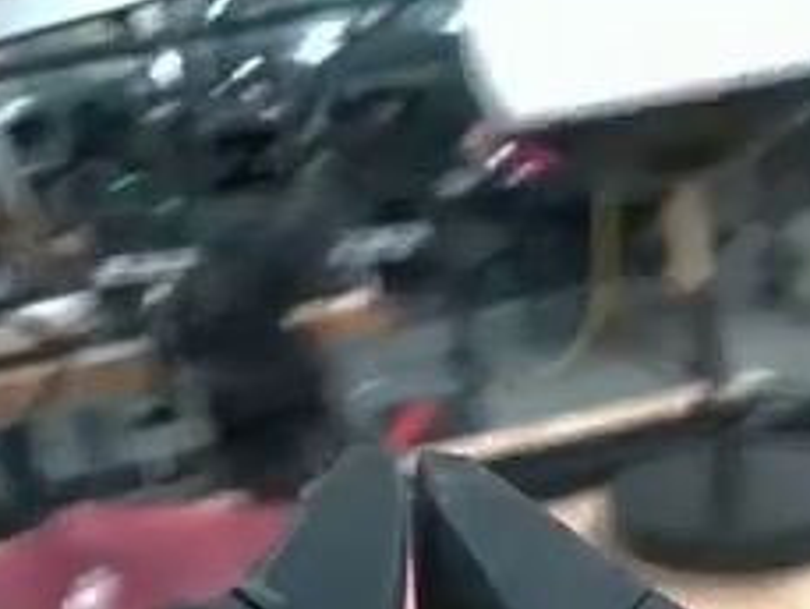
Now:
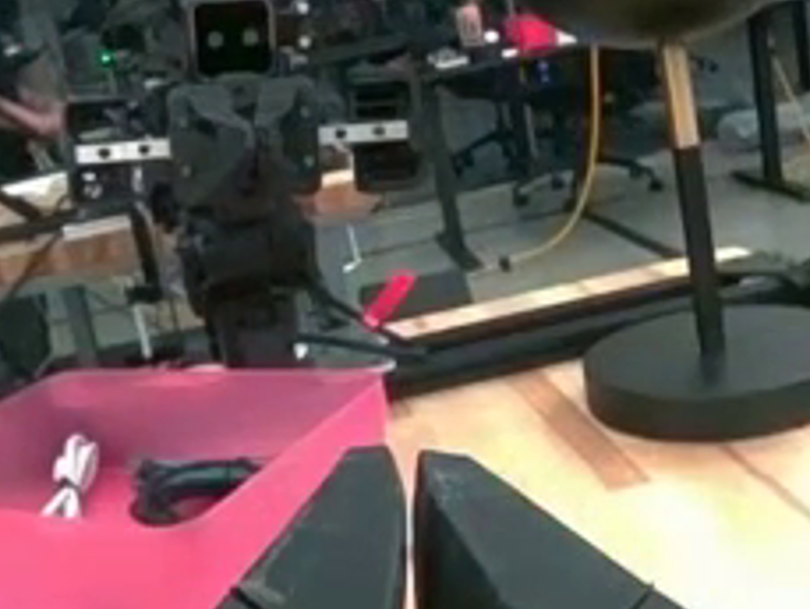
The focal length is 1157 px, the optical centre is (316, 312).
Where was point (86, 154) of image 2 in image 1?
[99, 277]
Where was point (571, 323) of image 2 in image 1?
[588, 452]
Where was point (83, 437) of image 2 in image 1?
[98, 572]
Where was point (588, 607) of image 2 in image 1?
on the gripper
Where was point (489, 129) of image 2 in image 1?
[500, 246]
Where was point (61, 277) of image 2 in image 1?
[76, 400]
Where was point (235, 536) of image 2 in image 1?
out of view
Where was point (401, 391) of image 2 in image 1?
hidden
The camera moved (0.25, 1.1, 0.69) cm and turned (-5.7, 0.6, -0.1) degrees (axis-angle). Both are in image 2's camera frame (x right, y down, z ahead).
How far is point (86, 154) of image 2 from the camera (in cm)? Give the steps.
In image 1: (99, 277)
Lens distortion: small
With the camera's turn undone = (99, 277) rotated by (5.7, -0.6, 0.1) degrees = (85, 160)
Disparity in y = 160 − 154 = 6 px, too small to triangulate
Estimated depth ≈ 60.0 cm
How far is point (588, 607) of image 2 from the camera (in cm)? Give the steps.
In image 1: it moves with the camera, so can't triangulate
Estimated depth ≈ 7.5 cm
